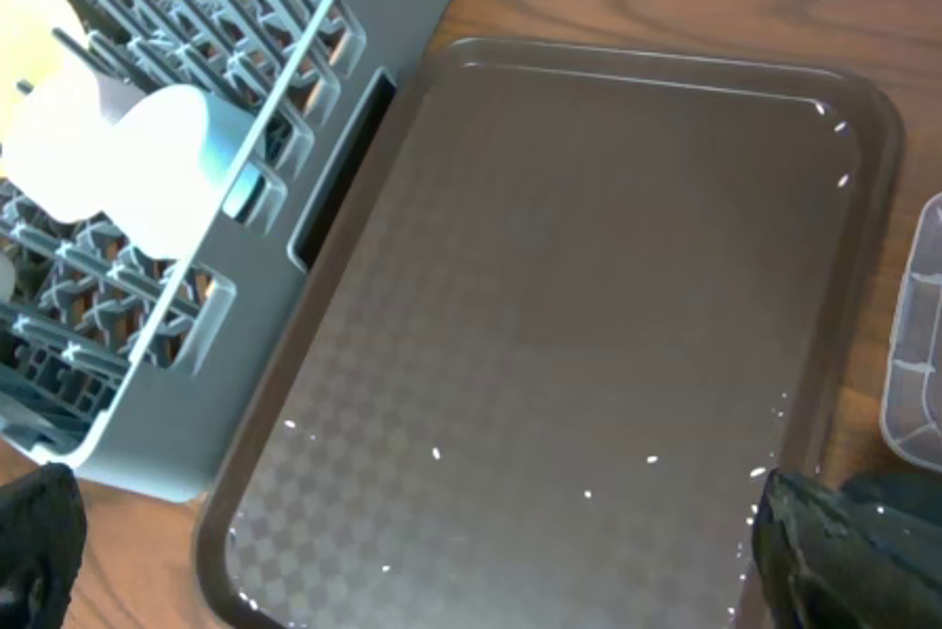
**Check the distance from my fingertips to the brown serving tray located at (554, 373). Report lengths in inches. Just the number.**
12

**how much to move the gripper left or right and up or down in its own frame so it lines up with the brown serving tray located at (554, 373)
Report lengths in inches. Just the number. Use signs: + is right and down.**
(3, 5)

